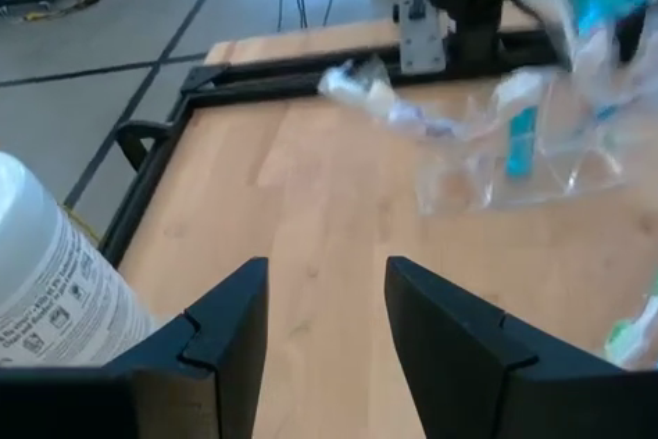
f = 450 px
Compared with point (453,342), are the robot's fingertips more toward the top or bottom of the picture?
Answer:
top
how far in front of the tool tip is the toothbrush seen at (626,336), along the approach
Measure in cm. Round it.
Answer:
approx. 14 centimeters
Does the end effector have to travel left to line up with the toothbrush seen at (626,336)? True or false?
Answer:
false
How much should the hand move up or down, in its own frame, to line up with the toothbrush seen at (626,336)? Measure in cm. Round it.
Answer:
down by 13 centimeters
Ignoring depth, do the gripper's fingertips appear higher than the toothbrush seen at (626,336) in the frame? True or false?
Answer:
true
